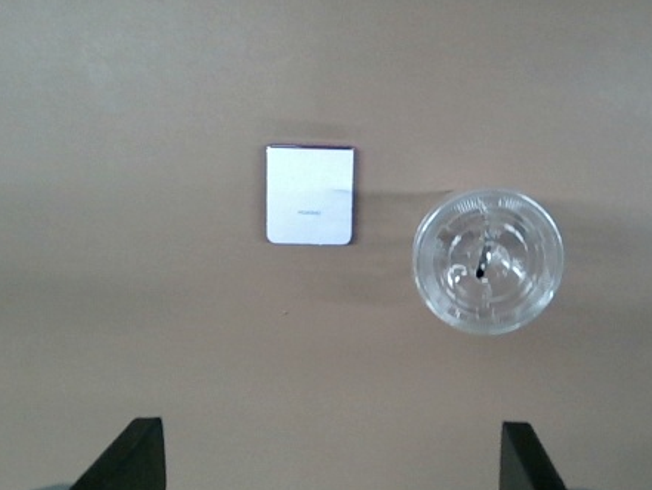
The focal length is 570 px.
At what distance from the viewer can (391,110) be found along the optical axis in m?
0.494

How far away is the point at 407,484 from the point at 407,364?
0.128 metres

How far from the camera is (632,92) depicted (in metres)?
0.470

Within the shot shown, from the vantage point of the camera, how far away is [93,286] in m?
0.554

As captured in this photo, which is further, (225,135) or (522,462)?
(225,135)

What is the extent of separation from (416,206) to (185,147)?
21.2cm

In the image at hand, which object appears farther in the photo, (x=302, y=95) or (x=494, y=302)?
(x=302, y=95)

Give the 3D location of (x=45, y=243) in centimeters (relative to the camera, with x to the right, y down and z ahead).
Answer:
(-25.7, -0.2, 54.9)

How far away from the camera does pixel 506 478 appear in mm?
136

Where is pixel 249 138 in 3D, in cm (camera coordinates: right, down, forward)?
(-6.7, -9.4, 51.1)

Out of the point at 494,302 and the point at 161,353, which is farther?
the point at 161,353

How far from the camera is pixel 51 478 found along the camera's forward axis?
603mm

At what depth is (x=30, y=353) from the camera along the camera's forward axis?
1.885 feet

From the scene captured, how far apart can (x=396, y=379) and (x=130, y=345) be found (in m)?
0.255

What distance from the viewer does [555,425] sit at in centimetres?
54.2

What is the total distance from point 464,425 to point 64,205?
0.428 m

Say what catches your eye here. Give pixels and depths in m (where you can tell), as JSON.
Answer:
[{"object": "clear glass", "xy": [487, 259]}, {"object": "phone", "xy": [311, 196], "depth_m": 0.505}]

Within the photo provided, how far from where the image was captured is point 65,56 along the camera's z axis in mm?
511
